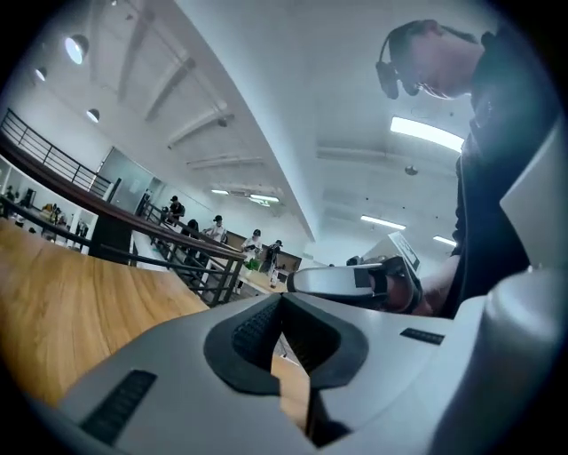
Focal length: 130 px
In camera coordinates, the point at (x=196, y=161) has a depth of 3.86 meters.
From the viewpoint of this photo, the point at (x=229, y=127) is 2.29 meters away.
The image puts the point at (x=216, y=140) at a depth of 2.77 meters.
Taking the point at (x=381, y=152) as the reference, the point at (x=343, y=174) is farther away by 0.80 meters.
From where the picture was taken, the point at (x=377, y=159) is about 1.96 meters away.
